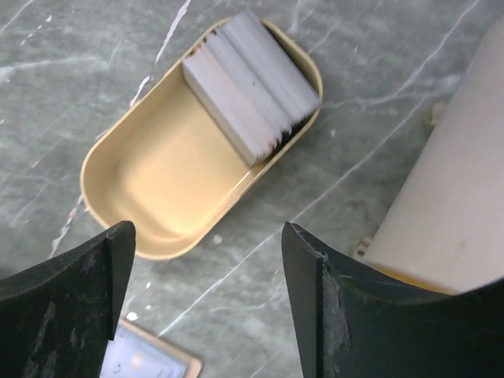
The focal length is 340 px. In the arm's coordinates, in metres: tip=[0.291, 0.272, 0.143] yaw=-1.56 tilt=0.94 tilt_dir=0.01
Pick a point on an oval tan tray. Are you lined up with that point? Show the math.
Oval tan tray: at (166, 177)
Where the gripper would land if lowered vertically: (214, 222)
Gap right in the picture: about -0.041 m
Gap up in the picture: about 0.036 m
Picture right, in the arm's axes = (cos(yaw), sin(yaw)) = (cos(-1.56), sin(-1.56)) = (0.011, -1.000)
Picture up, in the arm's axes = (-sin(yaw), cos(yaw)) = (1.000, 0.011)
Move = gap right * picture right + gap up * picture up = -0.041 * (0.011, -1.000) + 0.036 * (1.000, 0.011) = (0.036, 0.041) m
Target = tip + move = (0.291, 0.272) + (0.036, 0.041) = (0.327, 0.313) m
Length of the move = sqrt(0.036^2 + 0.041^2) = 0.055 m
Lined up (within 0.02 m)? 0.055 >= 0.02, so no
